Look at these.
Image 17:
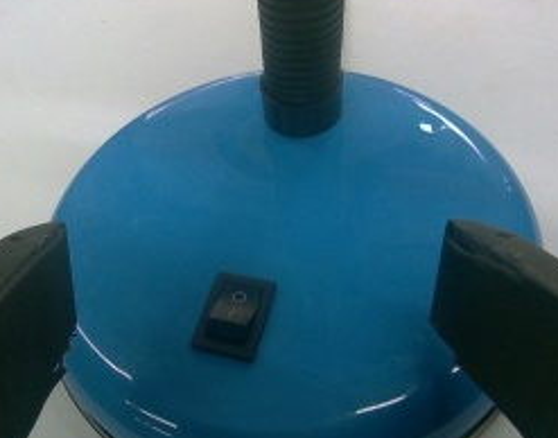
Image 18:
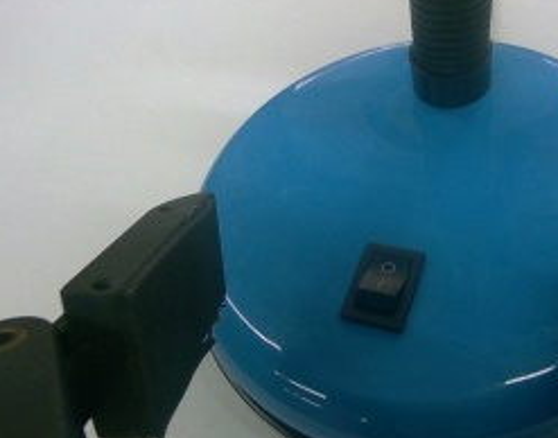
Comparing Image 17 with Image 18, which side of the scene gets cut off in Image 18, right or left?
right
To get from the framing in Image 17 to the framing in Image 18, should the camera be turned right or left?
left
